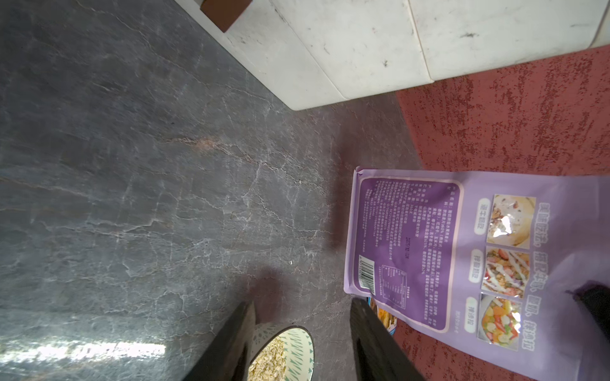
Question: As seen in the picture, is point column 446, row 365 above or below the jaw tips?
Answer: Below

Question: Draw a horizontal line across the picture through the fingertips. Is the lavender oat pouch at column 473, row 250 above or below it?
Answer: Above

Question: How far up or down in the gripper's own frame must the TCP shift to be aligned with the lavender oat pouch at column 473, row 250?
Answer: 0.05 meters down

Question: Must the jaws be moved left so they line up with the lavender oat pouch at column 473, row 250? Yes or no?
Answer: No

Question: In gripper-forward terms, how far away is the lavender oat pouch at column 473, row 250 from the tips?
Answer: Approx. 0.09 meters

